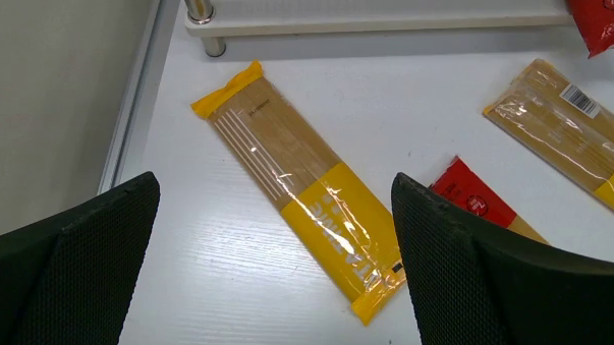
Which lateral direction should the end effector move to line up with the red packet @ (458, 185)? right
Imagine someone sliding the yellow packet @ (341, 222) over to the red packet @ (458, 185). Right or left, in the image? right
